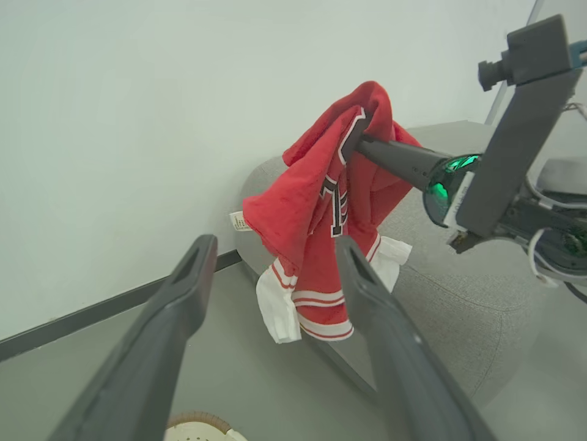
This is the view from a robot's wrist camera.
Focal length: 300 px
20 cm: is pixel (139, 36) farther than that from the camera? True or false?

True.

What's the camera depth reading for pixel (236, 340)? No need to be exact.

The camera is 65 cm from pixel (236, 340).

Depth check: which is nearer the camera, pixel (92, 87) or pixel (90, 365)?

It looks like pixel (92, 87) is nearer.

